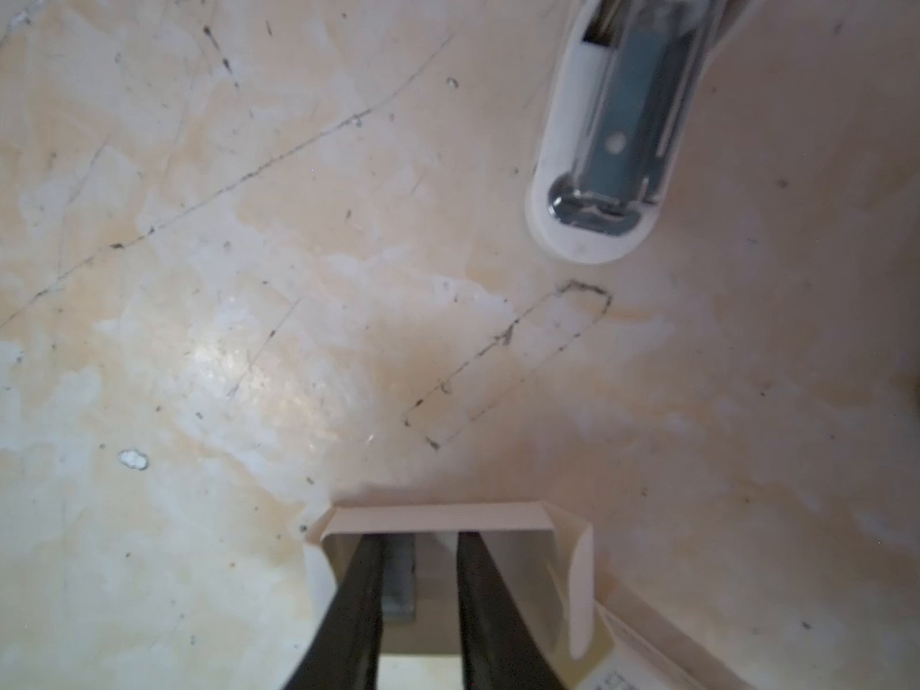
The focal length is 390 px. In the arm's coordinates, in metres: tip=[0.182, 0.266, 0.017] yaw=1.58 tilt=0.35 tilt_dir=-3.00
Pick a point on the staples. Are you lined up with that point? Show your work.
Staples: at (399, 577)
Going straight down, the gripper lands at: (413, 557)
Offset right in the picture: about -0.004 m
Offset up in the picture: about -0.003 m
Picture right, in the arm's axes = (cos(yaw), sin(yaw)) = (cos(1.58), sin(1.58)) = (-0.009, 1.000)
Picture up, in the arm's axes = (-sin(yaw), cos(yaw)) = (-1.000, -0.009)
Move = offset right * picture right + offset up * picture up = -0.004 * (-0.009, 1.000) + (-0.003) * (-1.000, -0.009) = (0.003, -0.004) m
Target = tip + move = (0.182, 0.266) + (0.003, -0.004) = (0.185, 0.262) m
Distance to move = sqrt(0.003^2 + (-0.004)^2) = 0.005 m
Lined up (within 0.02 m)? 0.005 < 0.02, so yes
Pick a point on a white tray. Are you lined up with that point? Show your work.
White tray: at (432, 516)
Going straight down, the gripper lands at: (413, 557)
Offset right in the picture: about 0.004 m
Offset up in the picture: about 0.008 m
Picture right, in the arm's axes = (cos(yaw), sin(yaw)) = (cos(1.58), sin(1.58)) = (-0.009, 1.000)
Picture up, in the arm's axes = (-sin(yaw), cos(yaw)) = (-1.000, -0.009)
Move = offset right * picture right + offset up * picture up = 0.004 * (-0.009, 1.000) + 0.008 * (-1.000, -0.009) = (-0.008, 0.004) m
Target = tip + move = (0.182, 0.266) + (-0.008, 0.004) = (0.174, 0.270) m
Distance to move = sqrt((-0.008)^2 + 0.004^2) = 0.009 m
Lined up (within 0.02 m)? 0.009 < 0.02, so yes
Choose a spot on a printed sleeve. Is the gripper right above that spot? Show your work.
Printed sleeve: at (635, 660)
Going straight down, the gripper lands at: (413, 557)
Offset right in the picture: about 0.052 m
Offset up in the picture: about -0.019 m
Picture right, in the arm's axes = (cos(yaw), sin(yaw)) = (cos(1.58), sin(1.58)) = (-0.009, 1.000)
Picture up, in the arm's axes = (-sin(yaw), cos(yaw)) = (-1.000, -0.009)
Move = offset right * picture right + offset up * picture up = 0.052 * (-0.009, 1.000) + (-0.019) * (-1.000, -0.009) = (0.019, 0.052) m
Target = tip + move = (0.182, 0.266) + (0.019, 0.052) = (0.201, 0.318) m
Distance to move = sqrt(0.019^2 + 0.052^2) = 0.055 m
Lined up (within 0.02 m)? 0.055 >= 0.02, so no
